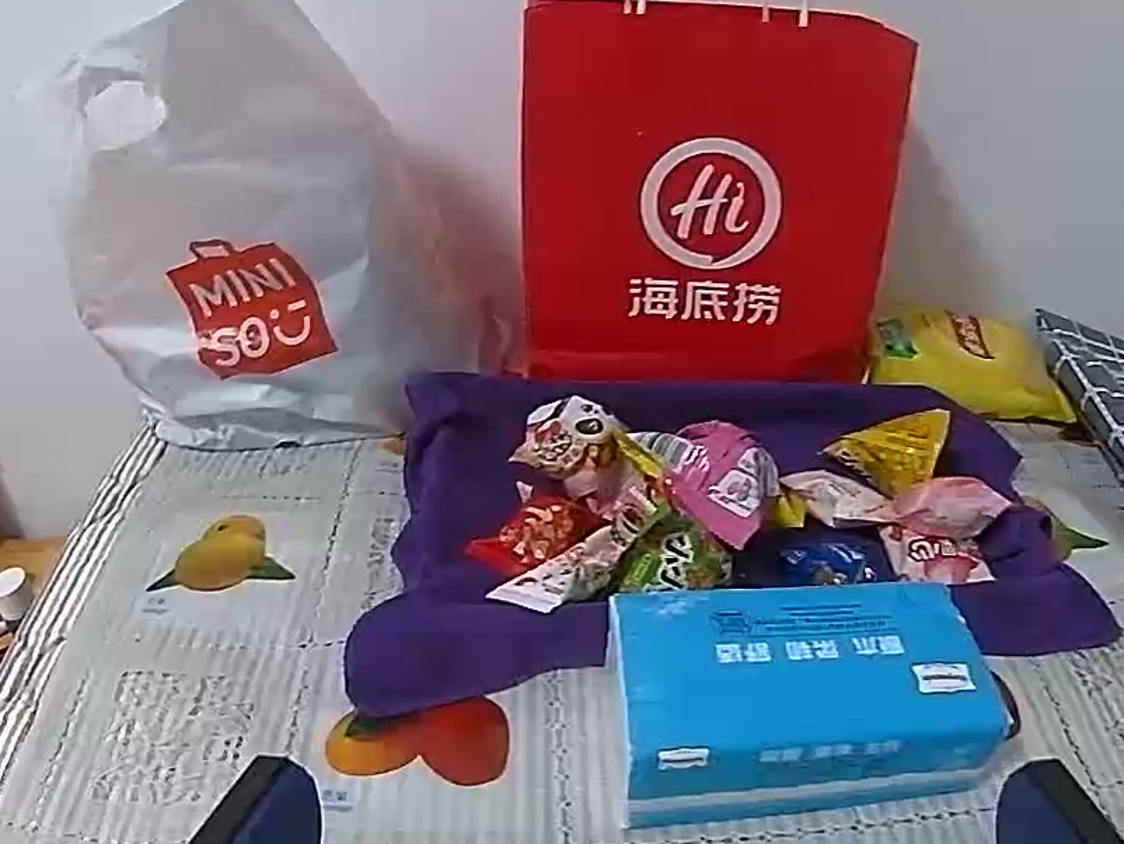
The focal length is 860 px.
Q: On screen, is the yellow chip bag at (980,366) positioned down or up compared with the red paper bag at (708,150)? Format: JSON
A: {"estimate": "down"}
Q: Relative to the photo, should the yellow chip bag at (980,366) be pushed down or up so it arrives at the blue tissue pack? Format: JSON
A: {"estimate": "down"}
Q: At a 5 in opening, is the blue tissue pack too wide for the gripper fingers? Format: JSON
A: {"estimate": false}
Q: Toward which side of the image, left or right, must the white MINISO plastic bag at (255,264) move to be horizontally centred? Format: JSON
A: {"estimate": "right"}
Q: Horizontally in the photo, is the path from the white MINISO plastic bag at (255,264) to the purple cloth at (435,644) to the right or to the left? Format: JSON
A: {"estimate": "right"}
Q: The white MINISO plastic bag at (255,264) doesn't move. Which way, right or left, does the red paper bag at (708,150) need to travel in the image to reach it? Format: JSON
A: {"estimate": "left"}
